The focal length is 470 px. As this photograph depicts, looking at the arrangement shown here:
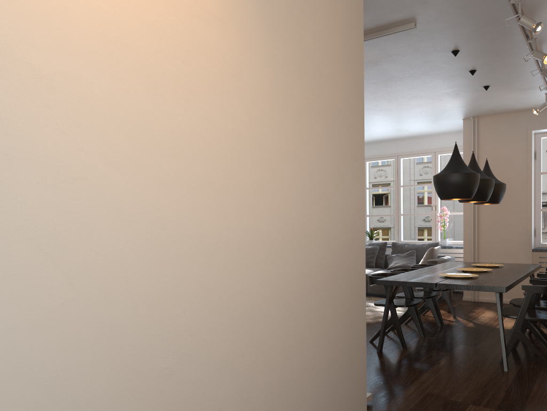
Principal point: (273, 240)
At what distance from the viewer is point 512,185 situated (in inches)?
271

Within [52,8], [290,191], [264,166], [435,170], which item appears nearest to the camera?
[52,8]

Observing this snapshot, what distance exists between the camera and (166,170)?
4.98 ft

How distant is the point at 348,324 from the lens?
2596mm

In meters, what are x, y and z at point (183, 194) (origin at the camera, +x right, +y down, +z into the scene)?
(-0.30, -0.16, 1.58)

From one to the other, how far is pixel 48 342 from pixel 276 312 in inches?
40.2

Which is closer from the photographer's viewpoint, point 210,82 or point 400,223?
point 210,82

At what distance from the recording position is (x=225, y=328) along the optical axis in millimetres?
1755

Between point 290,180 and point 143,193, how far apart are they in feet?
2.73

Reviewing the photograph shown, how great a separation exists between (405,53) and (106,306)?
4058 millimetres

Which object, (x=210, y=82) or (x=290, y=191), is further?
(x=290, y=191)

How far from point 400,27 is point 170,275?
324 centimetres

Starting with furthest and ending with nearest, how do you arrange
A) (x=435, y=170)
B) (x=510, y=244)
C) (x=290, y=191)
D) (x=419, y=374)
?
(x=435, y=170) > (x=510, y=244) > (x=419, y=374) > (x=290, y=191)

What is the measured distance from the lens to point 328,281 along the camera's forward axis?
241cm

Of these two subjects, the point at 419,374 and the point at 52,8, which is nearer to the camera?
the point at 52,8

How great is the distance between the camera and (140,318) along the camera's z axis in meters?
1.44

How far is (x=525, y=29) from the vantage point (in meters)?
3.91

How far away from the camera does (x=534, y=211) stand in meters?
6.95

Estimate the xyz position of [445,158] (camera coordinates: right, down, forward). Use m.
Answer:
(22.00, -10.57, 60.31)

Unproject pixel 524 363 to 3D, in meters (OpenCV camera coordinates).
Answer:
(2.12, 1.03, 3.99)

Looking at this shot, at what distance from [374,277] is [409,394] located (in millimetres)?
1607

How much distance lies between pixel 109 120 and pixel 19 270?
48cm

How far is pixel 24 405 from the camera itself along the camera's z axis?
1150 mm
